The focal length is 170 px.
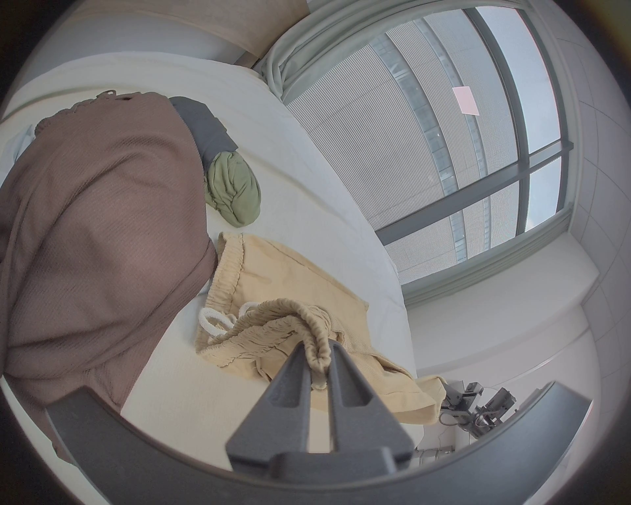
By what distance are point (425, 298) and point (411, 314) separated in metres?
0.271

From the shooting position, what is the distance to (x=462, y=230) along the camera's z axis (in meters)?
1.325

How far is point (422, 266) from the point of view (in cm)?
167.0

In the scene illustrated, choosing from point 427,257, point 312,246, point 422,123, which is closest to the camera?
point 312,246

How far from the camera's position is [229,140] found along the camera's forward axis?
9.69 inches

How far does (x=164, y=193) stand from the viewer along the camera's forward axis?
13.6 centimetres

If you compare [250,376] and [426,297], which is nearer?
[250,376]

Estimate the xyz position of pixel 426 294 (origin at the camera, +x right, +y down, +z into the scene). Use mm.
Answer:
(1288, 487, 1726)

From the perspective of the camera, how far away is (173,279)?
134mm

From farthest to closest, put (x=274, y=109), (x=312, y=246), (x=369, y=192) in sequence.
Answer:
1. (x=369, y=192)
2. (x=274, y=109)
3. (x=312, y=246)

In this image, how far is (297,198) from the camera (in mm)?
452

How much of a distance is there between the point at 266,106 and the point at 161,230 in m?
0.732

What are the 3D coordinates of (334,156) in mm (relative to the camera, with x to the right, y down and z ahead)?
(137, -705, 1152)

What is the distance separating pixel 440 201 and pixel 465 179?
0.306 metres

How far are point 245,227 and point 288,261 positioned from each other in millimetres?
98

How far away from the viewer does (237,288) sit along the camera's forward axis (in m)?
0.189

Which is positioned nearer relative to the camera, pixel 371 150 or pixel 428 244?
pixel 371 150

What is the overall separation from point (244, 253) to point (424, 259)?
1.862 m

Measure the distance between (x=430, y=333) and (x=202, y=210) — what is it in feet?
7.418

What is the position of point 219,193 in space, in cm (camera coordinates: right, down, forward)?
(-14.1, -8.7, 22.2)

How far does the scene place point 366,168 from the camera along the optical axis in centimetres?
118.3

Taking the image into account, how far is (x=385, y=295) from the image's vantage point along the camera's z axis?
82.7 cm

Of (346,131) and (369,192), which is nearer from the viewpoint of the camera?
(346,131)
